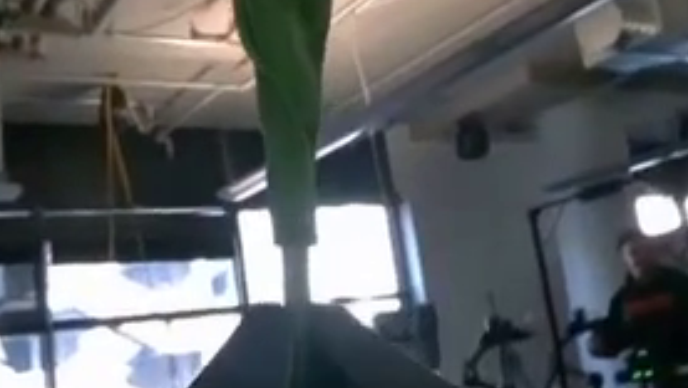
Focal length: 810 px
The spot at (90, 13) closer than the spot at (113, 252)? Answer yes or no.
=> Yes.
What depth would a depth sensor at the camera report for the spot at (239, 75)? A rough figure will do.
=> Roughly 4.7 metres from the viewpoint.
Find the distance between the spot at (204, 147) and the camera. A rough figure will do.
=> Around 5.2 metres.
Given the spot at (75, 21) and the spot at (185, 242), return the one farther from the camera.
=> My answer is the spot at (185, 242).
How far into the scene is the spot at (73, 46), counting from the camera? A rough figure will do.
=> Depth: 3.8 metres.
How much distance lies between the spot at (90, 13) and the spot at (204, 147), point to point? A rough figure will do.
=> Around 1.8 metres.
Calculate the distance from the spot at (75, 21) to the spot at (73, 46). A rough figure will do.
=> That's roughly 0.2 metres.
